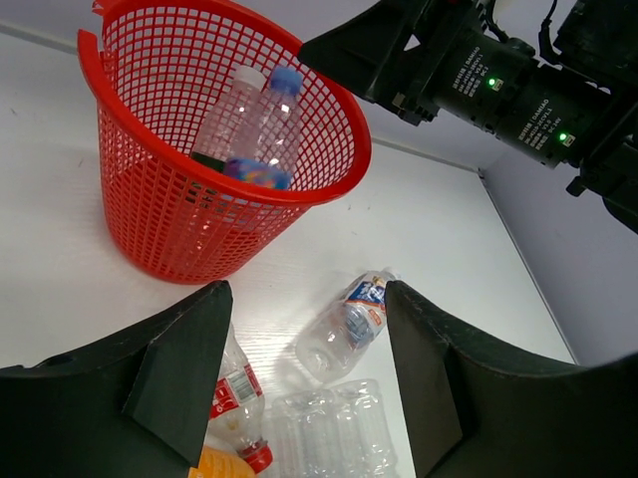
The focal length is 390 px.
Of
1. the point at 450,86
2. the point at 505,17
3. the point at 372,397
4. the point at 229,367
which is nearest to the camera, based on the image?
the point at 450,86

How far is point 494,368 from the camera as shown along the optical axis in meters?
0.064

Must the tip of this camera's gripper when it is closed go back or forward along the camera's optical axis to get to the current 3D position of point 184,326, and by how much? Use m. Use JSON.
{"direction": "back", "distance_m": 0.048}

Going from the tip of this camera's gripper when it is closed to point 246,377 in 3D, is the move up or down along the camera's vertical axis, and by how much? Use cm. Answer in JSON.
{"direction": "down", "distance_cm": 10.6}

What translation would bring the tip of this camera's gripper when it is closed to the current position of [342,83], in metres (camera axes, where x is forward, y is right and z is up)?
(0.129, 0.021, 0.132)

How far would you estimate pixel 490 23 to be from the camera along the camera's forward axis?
0.270m

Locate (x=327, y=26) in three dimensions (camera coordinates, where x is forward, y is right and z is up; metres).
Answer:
(0.628, 0.009, 0.354)

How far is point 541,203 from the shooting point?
0.902 metres

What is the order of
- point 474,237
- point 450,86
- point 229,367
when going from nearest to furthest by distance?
point 450,86 < point 229,367 < point 474,237

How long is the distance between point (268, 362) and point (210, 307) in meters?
0.331

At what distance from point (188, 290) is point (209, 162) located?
14.5 centimetres

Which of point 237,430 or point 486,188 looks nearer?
point 237,430

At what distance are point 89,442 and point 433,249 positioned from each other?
0.686 m

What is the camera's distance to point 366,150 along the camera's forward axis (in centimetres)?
36.7

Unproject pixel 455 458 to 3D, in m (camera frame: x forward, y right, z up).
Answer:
(0.078, 0.027, -0.043)

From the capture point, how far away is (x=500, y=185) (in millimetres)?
1001

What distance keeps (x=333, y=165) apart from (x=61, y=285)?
290 millimetres

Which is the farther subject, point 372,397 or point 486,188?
point 486,188

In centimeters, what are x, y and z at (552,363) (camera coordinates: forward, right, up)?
(7.2, 4.3, -2.2)

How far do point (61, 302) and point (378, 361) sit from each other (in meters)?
0.366

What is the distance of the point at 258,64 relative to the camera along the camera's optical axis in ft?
1.385

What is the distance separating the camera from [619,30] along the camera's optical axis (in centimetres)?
20.7

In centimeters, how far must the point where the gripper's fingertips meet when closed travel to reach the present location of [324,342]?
33.3

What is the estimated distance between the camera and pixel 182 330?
100 mm

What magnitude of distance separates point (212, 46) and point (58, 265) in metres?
0.273

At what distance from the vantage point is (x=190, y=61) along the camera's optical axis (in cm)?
41.2

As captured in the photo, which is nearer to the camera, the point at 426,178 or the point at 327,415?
the point at 327,415
